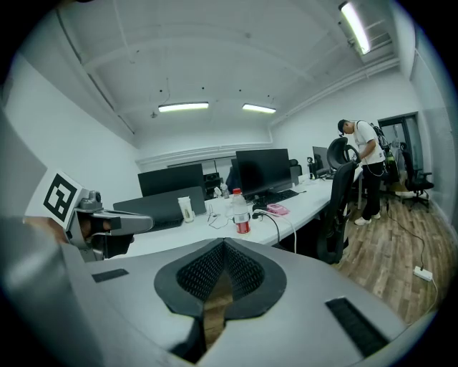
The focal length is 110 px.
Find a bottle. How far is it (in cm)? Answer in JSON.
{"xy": [239, 204], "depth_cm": 43.1}
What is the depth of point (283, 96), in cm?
273.1
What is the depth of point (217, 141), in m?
3.509
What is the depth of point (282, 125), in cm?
350.6
